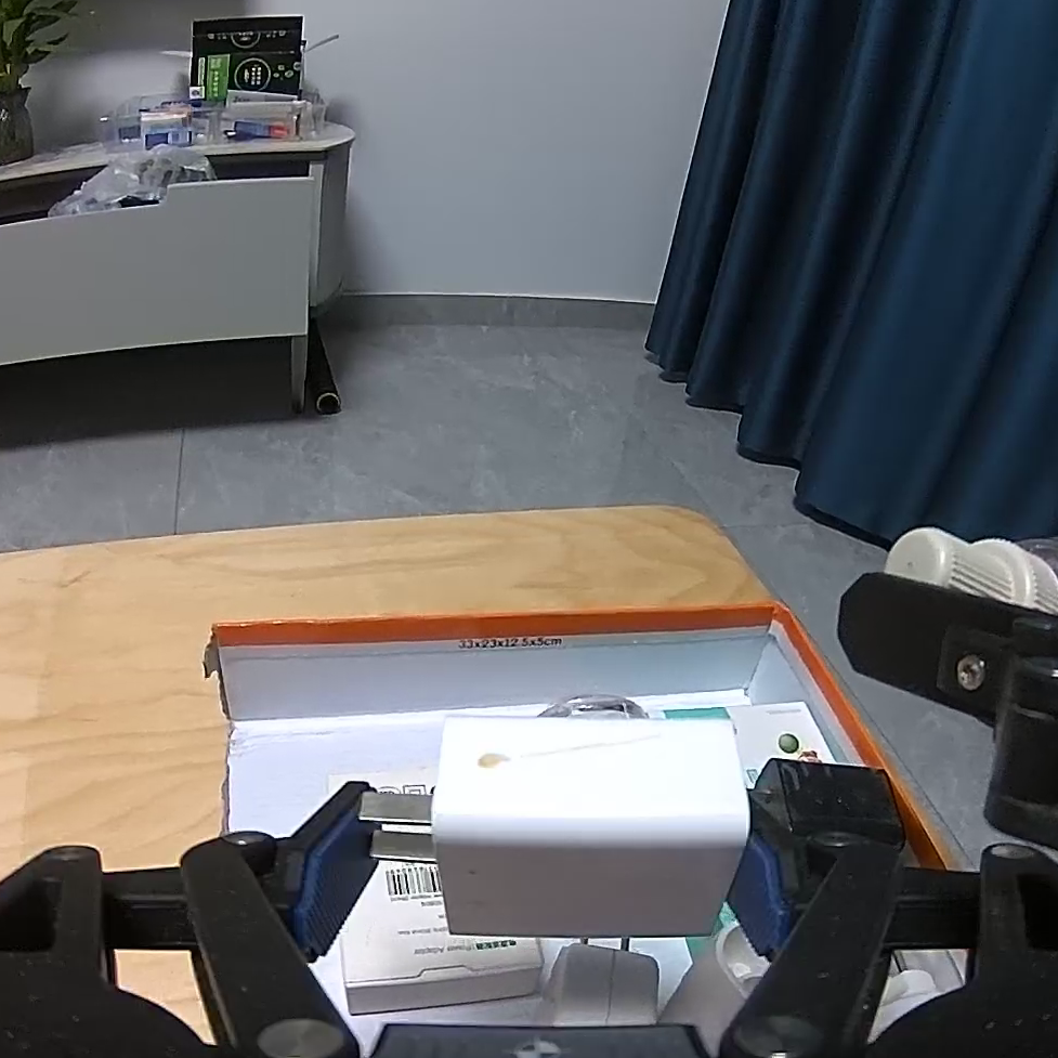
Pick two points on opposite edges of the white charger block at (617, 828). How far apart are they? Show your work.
True span ≈ 4.4 cm
Endpoints: (432, 826), (747, 831)
Span in the image = √((747 − 432)² + (831 − 826)²) = 315 px
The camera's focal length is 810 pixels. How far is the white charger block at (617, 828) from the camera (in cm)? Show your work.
Depth = focal length × true span ÷ span in the image = 810 × 4.4 ÷ 315 = 11.3 cm
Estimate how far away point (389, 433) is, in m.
1.052
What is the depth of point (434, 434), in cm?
106.9
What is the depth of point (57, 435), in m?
0.917
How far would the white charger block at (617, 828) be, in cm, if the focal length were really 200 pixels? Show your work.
Depth = focal length × true span ÷ span in the image = 200 × 4.4 ÷ 315 = 2.8 cm
